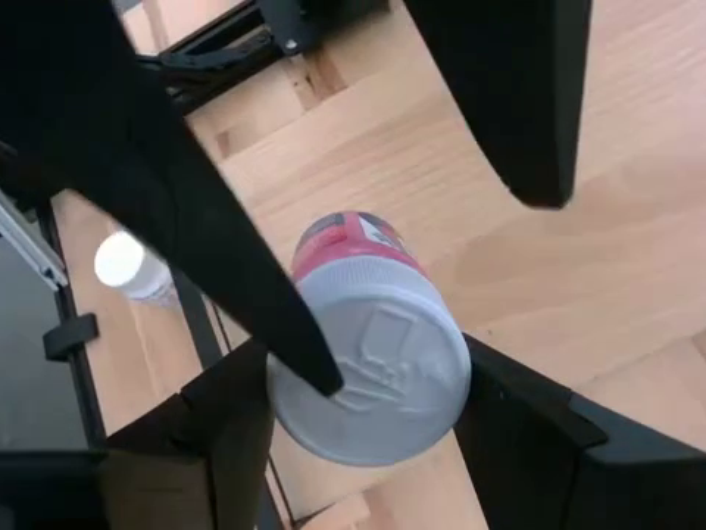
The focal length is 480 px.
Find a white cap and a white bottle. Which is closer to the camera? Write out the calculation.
White cap: at (397, 345), depth: about 8.7 cm
White bottle: at (133, 271), depth: about 35.0 cm
Compare the depths: 8.7 < 35.0
Closer to the camera: white cap
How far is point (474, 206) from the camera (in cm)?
23.7
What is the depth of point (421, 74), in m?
0.266
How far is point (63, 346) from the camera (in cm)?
45.4
